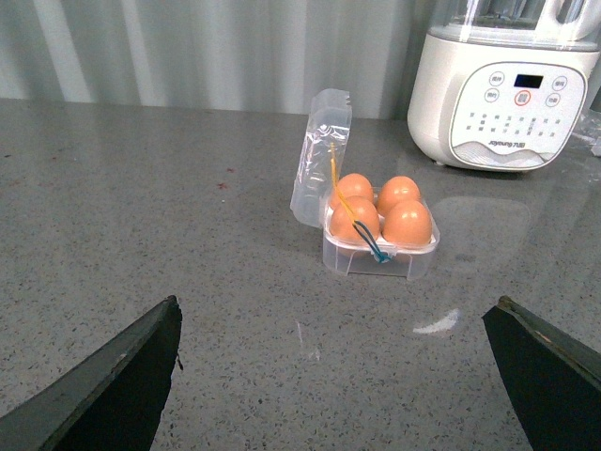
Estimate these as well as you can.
- Between the point at [193, 225] and the point at [276, 31], what's the distance?
a: 46 cm b: 98 cm c: 207 cm d: 437 cm
- a
- The point at [309, 85] is how far from the camera?
a: 42 cm b: 72 cm
- b
- For the point at [120, 230] and the point at [582, 128], which is farther from the camera?
a: the point at [582, 128] b: the point at [120, 230]
- a
- is the point at [122, 287] nearer to camera compared to the point at [193, 225]
a: Yes b: No
- a
- Compute the norm of the vector from the point at [122, 287] to the point at [309, 85].
a: 32 cm b: 11 cm c: 18 cm d: 55 cm
- d
- Say whether the point at [276, 31] is located less than 30 cm from the camera that shot this.
a: No b: Yes
- a
